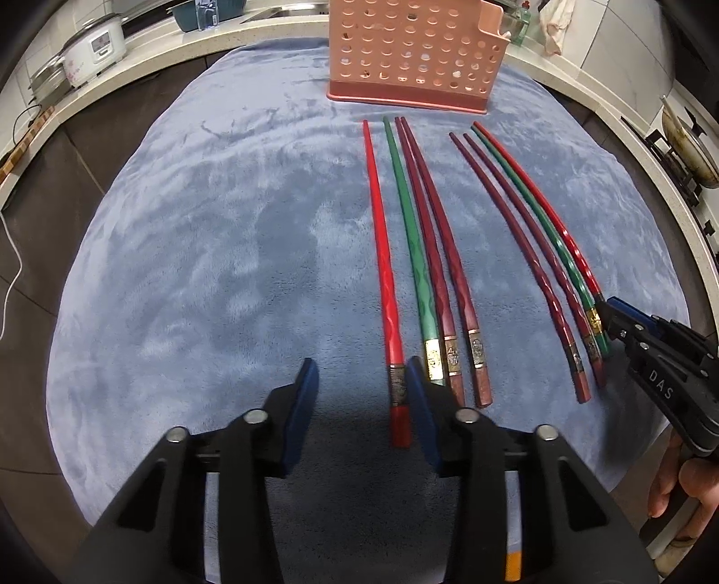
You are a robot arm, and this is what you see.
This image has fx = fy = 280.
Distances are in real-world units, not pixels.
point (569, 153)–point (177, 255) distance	413 mm
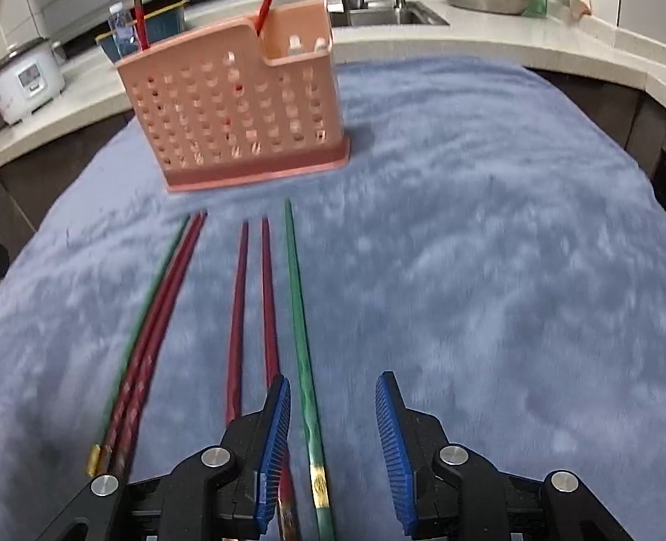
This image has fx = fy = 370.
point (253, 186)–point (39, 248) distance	276 mm
